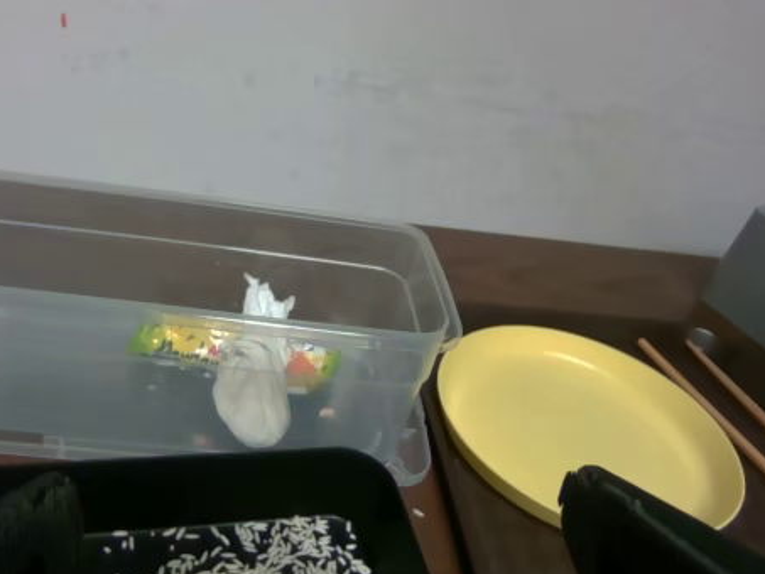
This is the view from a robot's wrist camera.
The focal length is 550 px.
Prompt: left or right of the jaws: the plate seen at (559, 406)
Format: JSON
Response: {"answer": "right"}

Prompt: how far ahead along the gripper direction is the plate
Use cm. Format: JSON
Response: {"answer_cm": 23.7}

